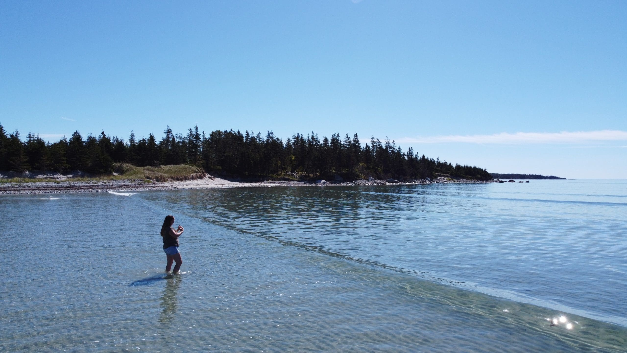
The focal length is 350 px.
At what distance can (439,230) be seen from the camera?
26.5 m

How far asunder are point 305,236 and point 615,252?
17373 mm

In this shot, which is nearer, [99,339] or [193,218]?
[99,339]

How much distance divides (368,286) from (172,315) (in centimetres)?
639

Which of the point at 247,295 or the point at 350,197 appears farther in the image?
the point at 350,197

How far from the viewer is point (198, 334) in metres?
8.10

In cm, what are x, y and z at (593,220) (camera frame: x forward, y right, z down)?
(3488, 2777, 436)

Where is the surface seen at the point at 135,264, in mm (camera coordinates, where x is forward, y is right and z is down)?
(14562, -7382, 3653)

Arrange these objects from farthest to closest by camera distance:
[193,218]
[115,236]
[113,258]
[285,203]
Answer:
[285,203]
[193,218]
[115,236]
[113,258]

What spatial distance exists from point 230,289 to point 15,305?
5811mm

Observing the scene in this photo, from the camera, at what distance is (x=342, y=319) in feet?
30.2

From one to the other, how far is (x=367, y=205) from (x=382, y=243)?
27778 millimetres

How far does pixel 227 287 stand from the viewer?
1184 centimetres

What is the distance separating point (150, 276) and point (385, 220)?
2337cm

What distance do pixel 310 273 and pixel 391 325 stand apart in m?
5.38

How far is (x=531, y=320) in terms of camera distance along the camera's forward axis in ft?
30.9

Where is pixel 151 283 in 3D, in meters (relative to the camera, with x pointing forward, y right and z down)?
(12.12, -5.58, 3.67)

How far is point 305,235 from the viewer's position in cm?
2320

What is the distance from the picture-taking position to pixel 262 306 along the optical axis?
10.0m

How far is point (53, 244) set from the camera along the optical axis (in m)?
18.6

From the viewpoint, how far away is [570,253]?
18.5m

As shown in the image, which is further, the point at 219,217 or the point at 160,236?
the point at 219,217

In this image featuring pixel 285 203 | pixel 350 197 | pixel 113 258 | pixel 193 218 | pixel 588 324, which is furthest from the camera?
pixel 350 197
